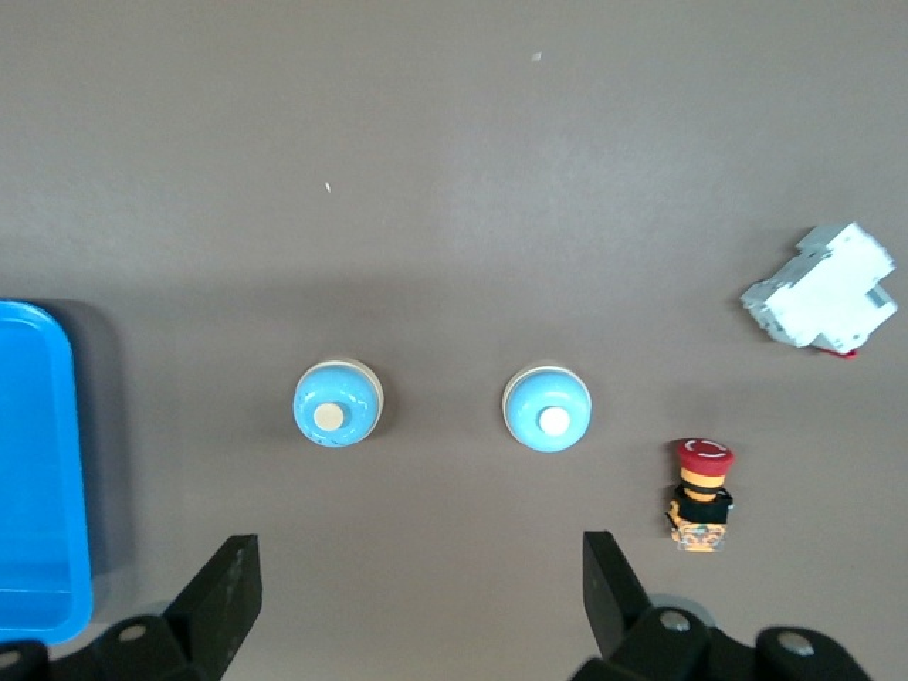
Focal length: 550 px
Depth-wise, along the approach, the blue tray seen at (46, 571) lies in front of the fingers by 261 mm.
The red button lies roughly 290 mm from the fingertips.
Along its own axes, the gripper should go toward the blue tray by 317 mm left and 155 mm down.
